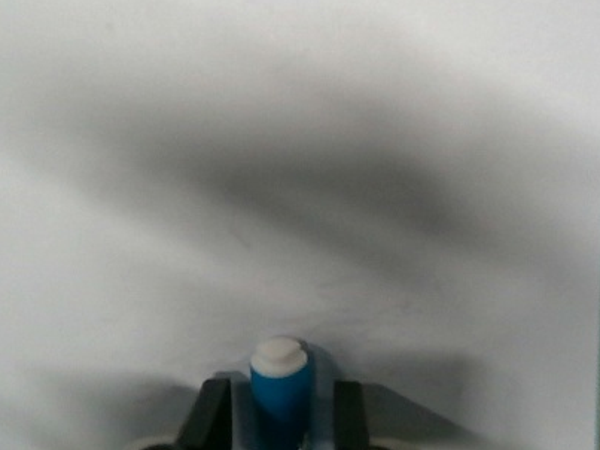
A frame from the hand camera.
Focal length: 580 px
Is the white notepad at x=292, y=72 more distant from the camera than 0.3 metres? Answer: no
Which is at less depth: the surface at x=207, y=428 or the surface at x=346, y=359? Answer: Of the surface at x=346, y=359 and the surface at x=207, y=428, the one nearer the lens is the surface at x=207, y=428.
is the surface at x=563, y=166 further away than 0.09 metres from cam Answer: yes
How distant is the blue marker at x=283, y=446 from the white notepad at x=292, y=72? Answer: The white notepad at x=292, y=72 and the blue marker at x=283, y=446 are 0.098 metres apart.
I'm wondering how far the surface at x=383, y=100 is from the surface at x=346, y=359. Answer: Taking depth into account, the surface at x=346, y=359 and the surface at x=383, y=100 are 0.072 metres apart.
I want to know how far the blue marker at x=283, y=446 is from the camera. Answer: From where the picture was taken, the blue marker at x=283, y=446 is about 0.156 metres away.
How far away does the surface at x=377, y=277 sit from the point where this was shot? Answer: From the viewpoint of this photo, the surface at x=377, y=277 is 0.156 metres away.
